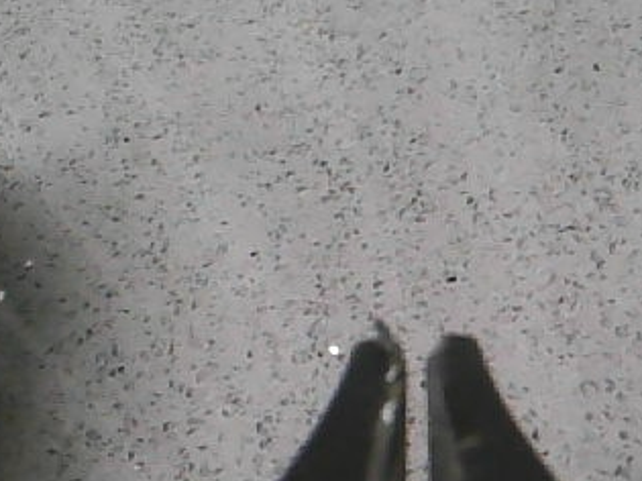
1. Tell me if pixel (x=11, y=143) is beyond 200 mm from the camera. Return a boolean.
true
2. Report the point-to-point distance between pixel (x=11, y=143) and pixel (x=604, y=475). Report lengths in mm. Tell me briefly.
Around 225 mm, point to point.
3. Which is at less depth: pixel (x=410, y=296) or pixel (x=604, y=475)? Tell me briefly.
Pixel (x=604, y=475), by the look of it.
